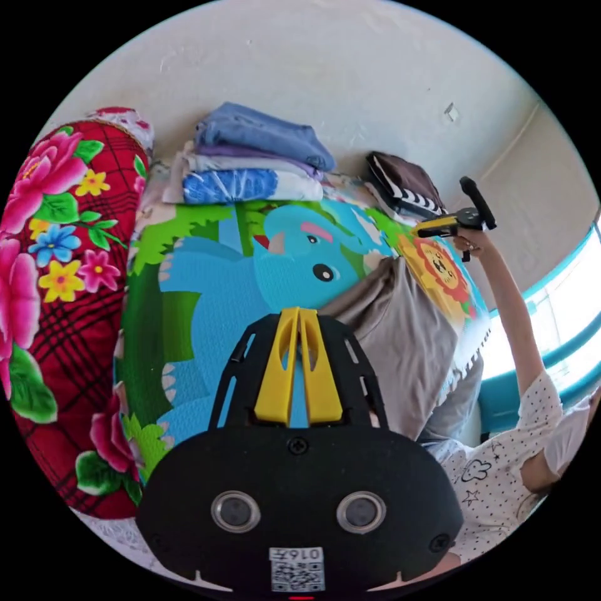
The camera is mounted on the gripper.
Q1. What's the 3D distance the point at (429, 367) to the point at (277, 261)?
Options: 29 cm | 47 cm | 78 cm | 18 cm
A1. 47 cm

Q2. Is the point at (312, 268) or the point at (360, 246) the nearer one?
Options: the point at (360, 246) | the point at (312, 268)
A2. the point at (312, 268)

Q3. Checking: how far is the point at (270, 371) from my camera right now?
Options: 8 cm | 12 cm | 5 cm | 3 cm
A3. 8 cm

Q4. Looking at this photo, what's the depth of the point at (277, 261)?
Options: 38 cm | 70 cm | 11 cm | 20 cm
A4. 38 cm

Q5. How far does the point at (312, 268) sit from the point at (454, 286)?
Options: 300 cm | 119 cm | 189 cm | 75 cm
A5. 75 cm

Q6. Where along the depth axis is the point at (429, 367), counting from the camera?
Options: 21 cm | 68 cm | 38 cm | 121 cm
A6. 38 cm

